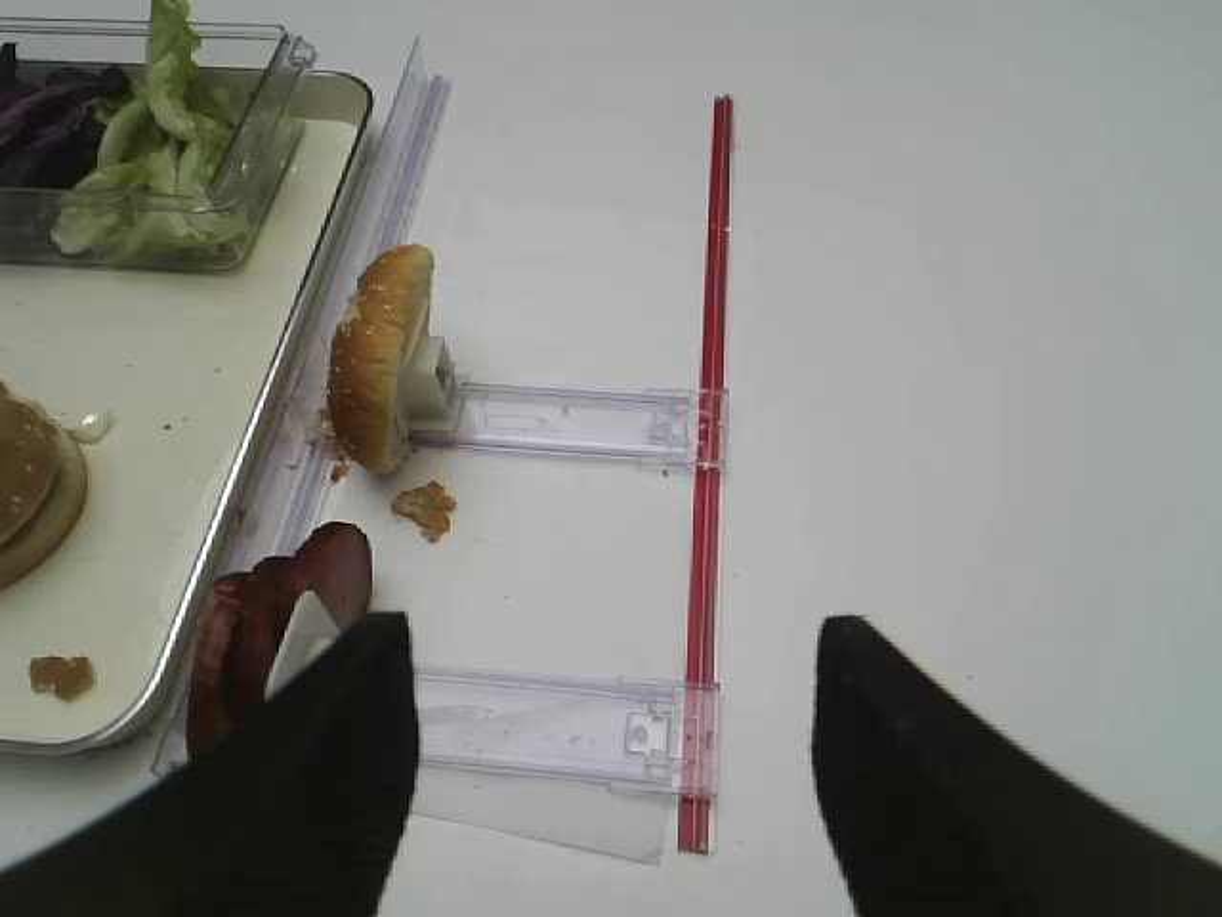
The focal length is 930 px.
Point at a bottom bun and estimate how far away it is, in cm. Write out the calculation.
Pixel: (41, 535)
Endpoints: (14, 581), (80, 452)
Apparent size = √((80 − 14)² + (581 − 452)²) = 145 px
Real size ≈ 5.6 cm
Depth = focal length × real size ÷ apparent size = 930 × 5.6 ÷ 145 = 35.9 cm
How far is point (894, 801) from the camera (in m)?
0.09
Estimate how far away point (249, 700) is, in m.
0.29
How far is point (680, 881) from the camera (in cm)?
30.1
